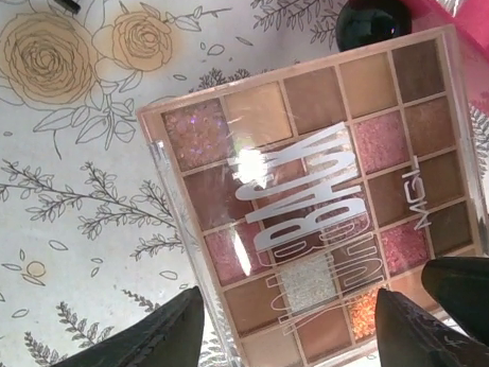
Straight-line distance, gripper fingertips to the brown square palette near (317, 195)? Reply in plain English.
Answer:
About 35 mm.
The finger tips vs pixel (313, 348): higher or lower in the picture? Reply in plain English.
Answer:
In the picture, the finger tips appear higher than pixel (313, 348).
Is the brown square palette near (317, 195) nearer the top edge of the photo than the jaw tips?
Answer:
Yes.
